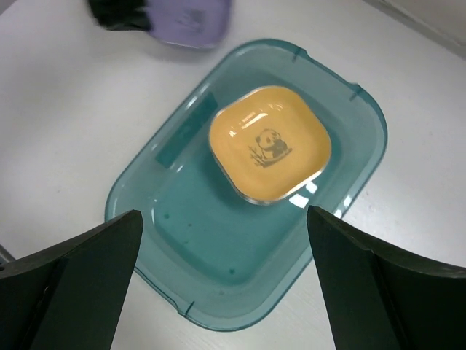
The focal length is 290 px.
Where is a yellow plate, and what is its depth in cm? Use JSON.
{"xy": [271, 146], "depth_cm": 41.3}
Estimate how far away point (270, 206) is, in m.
0.433
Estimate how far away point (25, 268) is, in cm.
7.5
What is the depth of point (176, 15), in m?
0.456
